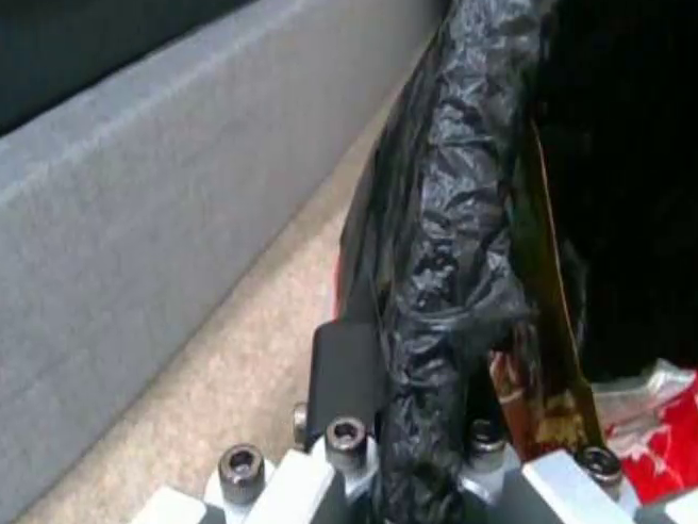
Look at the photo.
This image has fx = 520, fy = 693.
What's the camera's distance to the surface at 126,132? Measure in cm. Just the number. 36.0
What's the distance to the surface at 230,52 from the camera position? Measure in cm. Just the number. 43.1
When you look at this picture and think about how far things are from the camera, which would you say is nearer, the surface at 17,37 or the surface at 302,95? surface at 17,37
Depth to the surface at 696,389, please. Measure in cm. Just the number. 22.2
